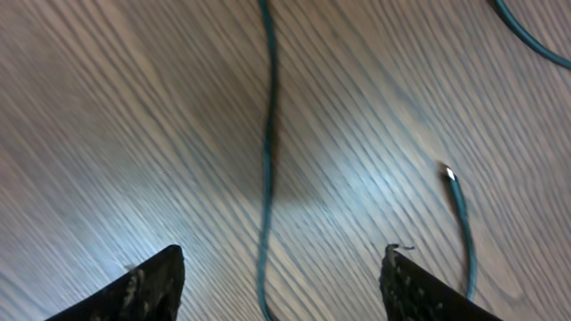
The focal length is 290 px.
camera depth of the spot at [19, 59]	17 centimeters
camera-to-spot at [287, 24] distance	17 centimeters
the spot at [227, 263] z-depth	20 centimeters
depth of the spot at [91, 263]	20 centimeters
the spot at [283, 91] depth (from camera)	18 centimeters
